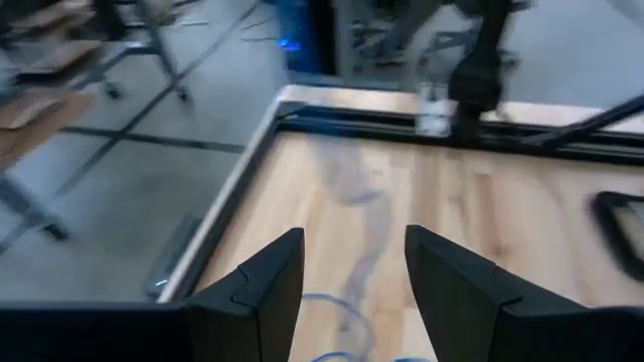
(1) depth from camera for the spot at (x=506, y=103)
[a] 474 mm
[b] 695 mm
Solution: [b] 695 mm
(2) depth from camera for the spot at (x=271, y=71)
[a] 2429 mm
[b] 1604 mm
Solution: [a] 2429 mm
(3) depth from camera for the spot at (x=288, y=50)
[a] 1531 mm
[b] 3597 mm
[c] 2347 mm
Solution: [c] 2347 mm
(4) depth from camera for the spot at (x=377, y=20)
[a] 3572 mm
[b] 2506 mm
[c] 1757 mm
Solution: [b] 2506 mm
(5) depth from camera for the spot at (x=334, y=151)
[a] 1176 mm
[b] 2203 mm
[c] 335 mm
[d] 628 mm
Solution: [d] 628 mm
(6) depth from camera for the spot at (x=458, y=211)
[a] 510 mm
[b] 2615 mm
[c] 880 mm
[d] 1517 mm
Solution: [a] 510 mm
